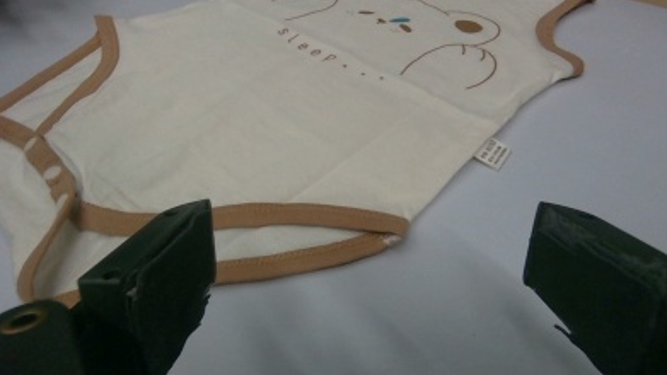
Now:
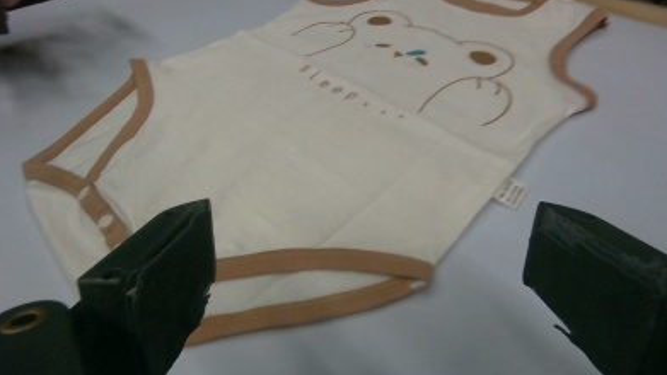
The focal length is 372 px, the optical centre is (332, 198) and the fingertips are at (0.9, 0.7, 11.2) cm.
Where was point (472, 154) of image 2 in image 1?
[455, 114]
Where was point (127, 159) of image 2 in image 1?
[83, 113]
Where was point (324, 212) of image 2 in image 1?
[295, 168]
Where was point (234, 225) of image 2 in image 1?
[194, 180]
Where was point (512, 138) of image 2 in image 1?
[496, 101]
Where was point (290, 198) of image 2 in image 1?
[259, 154]
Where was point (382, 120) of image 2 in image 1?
[362, 81]
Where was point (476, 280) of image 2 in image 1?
[454, 237]
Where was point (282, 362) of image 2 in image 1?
[237, 324]
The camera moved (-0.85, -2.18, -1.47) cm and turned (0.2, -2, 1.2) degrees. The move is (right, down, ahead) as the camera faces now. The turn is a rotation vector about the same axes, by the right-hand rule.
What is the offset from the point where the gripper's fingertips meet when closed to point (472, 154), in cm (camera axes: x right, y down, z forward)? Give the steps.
Match in image 1: (455, 114)
Lens distortion: small
Corrected for the turn = (455, 114) rotated by (-0.2, 2, -1.2) degrees = (468, 112)
Parallax in y = 112 - 154 = -42 px
Pixels from centre = 112 - 198 = -86 px
Depth = (focal length * move down - pixels from centre * move ahead) / parallax = (372 * (-2.18) - (-86) * (-1.47)) / (-42) = (-810.96 - 126.42) / (-42) = -937.38 / (-42) = 22.3 cm
Right of the camera = (x - centre x) * depth / focal length = (472 - 332) * 22.3 / 372 = 8.4 cm
Down from the camera = (y - centre y) * depth / focal length = (154 - 198) * 22.3 / 372 = -2.6 cm
From the fingertips = (right, down, depth) - fingertips = (8.4, -2.6, 22.3) - (0.9, 0.7, 11.2) = (7.5, -3.3, 11.1) cm
Between the fingers? no
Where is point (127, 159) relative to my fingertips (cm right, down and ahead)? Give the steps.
Match in image 1: (83, 113)
Lens distortion: small
Corrected for the turn = (83, 113) rotated by (-0.2, 2, -1.2) degrees = (100, 121)
Parallax in y = 121 - 159 = -38 px
Pixels from centre = 121 - 198 = -77 px
Depth = (focal length * move down - pixels from centre * move ahead) / parallax = (372 * (-2.18) - (-77) * (-1.47)) / (-38) = (-810.96 - 113.19) / (-38) = -924.15 / (-38) = 24.3 cm
Right of the camera = (x - centre x) * depth / focal length = (127 - 332) * 24.3 / 372 = -13.4 cm
Down from the camera = (y - centre y) * depth / focal length = (159 - 198) * 24.3 / 372 = -2.5 cm
From the fingertips = (right, down, depth) - fingertips = (-13.4, -2.5, 24.3) - (0.9, 0.7, 11.2) = (-14.3, -3.2, 13.1) cm
Between the fingers? no
